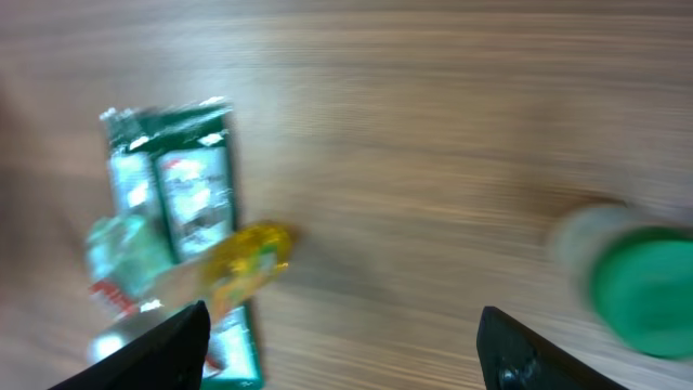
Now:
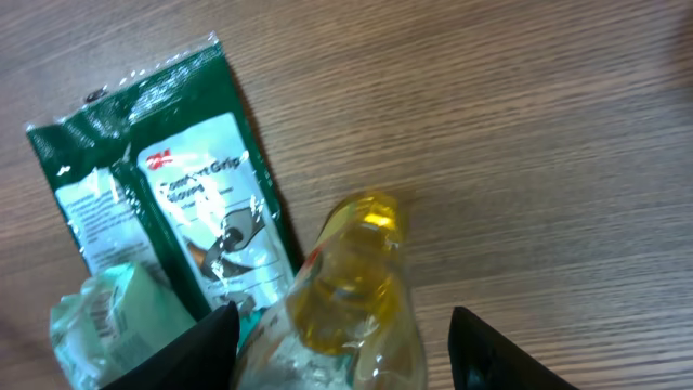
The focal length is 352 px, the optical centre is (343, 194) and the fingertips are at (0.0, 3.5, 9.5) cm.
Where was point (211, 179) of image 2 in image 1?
[198, 184]
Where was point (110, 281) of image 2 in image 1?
[127, 224]
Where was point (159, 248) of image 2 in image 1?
[160, 212]
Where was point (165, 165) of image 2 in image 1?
[176, 167]
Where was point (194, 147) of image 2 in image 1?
[195, 163]
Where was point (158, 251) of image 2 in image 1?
[159, 214]
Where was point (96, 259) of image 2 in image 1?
[125, 205]
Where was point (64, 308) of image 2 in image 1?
[99, 228]
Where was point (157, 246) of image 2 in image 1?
[159, 211]
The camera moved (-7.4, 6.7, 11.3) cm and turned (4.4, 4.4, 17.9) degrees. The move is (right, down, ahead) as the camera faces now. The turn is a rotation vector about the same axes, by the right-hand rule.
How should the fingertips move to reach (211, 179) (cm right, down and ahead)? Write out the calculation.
Match in image 1: (198, 184)
Lens distortion: small
Corrected for the turn = (198, 184) rotated by (-4.4, -4.4, -17.9) degrees = (173, 262)
Disparity in y = 262 - 179 = 83 px
Pixels from centre = 262 - 194 = 68 px
Depth = (focal length * move down - pixels from centre * move ahead) / disparity = (352 * 6.7 - 68 * 11.3) / 83 = (2358.4 - 768.4) / 83 = 1590 / 83 = 19.2 cm
Right of the camera = (x - centre x) * depth / focal length = (211 - 343) * 19.2 / 352 = -7.2 cm
Down from the camera = (y - centre y) * depth / focal length = (179 - 194) * 19.2 / 352 = -0.8 cm
Offset = (right, down, depth) - fingertips = (-7.2, -0.8, 19.2) - (0.0, 3.5, 9.5) = (-7.2, -4.3, 9.7) cm
Between the fingers? no
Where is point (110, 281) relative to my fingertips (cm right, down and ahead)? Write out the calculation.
Match in image 1: (127, 224)
Lens distortion: small
Corrected for the turn = (127, 224) rotated by (-4.4, -4.4, -17.9) degrees = (110, 327)
Disparity in y = 327 - 281 = 46 px
Pixels from centre = 327 - 194 = 133 px
Depth = (focal length * move down - pixels from centre * move ahead) / disparity = (352 * 6.7 - 133 * 11.3) / 46 = (2358.4 - 1502.9) / 46 = 855.5 / 46 = 18.6 cm
Right of the camera = (x - centre x) * depth / focal length = (110 - 343) * 18.6 / 352 = -12.3 cm
Down from the camera = (y - centre y) * depth / focal length = (281 - 194) * 18.6 / 352 = 4.6 cm
Offset = (right, down, depth) - fingertips = (-12.3, 4.6, 18.6) - (0.0, 3.5, 9.5) = (-12.3, 1.1, 9.1) cm
Between the fingers? no
